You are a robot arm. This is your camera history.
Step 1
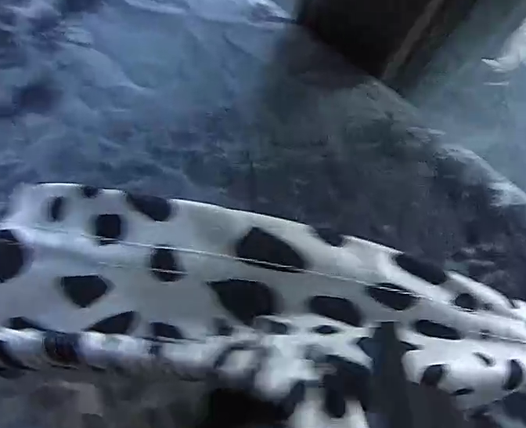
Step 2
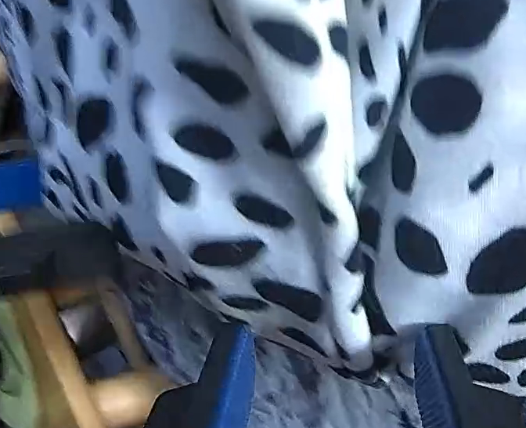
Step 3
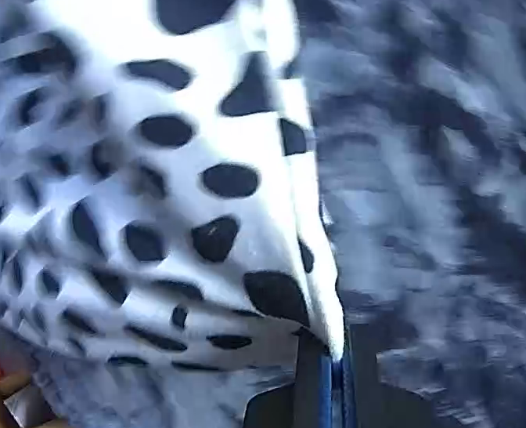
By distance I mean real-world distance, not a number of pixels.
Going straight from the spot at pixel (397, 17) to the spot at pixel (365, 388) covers 10.8 centimeters.
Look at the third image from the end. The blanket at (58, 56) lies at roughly 21.4 centimeters from the camera.
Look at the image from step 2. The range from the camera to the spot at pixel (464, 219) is 10.9 centimeters.
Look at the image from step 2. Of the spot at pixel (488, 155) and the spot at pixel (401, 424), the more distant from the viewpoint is the spot at pixel (401, 424).
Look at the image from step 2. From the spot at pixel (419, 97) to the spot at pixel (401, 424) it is 13.4 centimeters.
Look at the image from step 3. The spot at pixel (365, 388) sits 8.3 centimeters from the camera.
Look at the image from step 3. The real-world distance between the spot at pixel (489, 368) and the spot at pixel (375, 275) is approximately 4.7 centimeters.
